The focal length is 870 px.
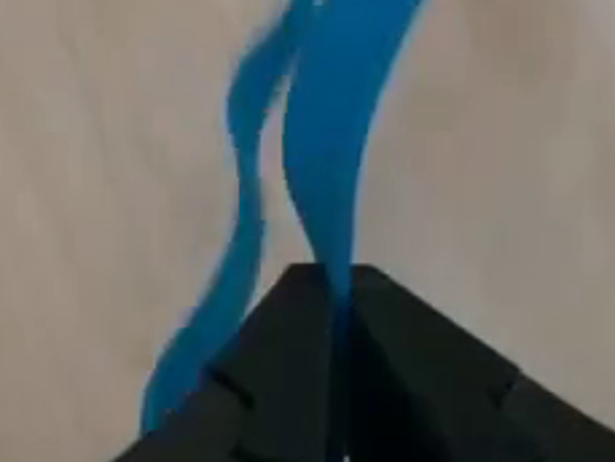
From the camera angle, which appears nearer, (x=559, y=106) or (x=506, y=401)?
(x=506, y=401)

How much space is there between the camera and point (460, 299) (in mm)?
169

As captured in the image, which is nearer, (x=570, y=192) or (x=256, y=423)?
(x=256, y=423)

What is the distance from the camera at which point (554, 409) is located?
71mm

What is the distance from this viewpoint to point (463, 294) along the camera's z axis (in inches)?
6.65

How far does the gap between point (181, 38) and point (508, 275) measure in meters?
0.084

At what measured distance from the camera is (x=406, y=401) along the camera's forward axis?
0.076 meters

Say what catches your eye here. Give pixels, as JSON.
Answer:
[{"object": "blue band", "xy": [318, 89]}]

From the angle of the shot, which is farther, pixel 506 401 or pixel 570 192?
pixel 570 192

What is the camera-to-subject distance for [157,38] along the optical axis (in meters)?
0.185

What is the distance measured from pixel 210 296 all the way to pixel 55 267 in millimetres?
33

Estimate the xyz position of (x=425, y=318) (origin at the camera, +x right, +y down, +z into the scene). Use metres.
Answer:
(0.012, 0.009, 0.091)

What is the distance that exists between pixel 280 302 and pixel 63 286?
0.092 m

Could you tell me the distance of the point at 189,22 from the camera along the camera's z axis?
0.610ft

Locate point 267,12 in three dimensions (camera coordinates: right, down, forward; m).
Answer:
(-0.009, -0.048, 0.186)

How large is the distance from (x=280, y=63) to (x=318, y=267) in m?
0.086

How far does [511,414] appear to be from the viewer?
0.231ft

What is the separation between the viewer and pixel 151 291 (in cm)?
17.2
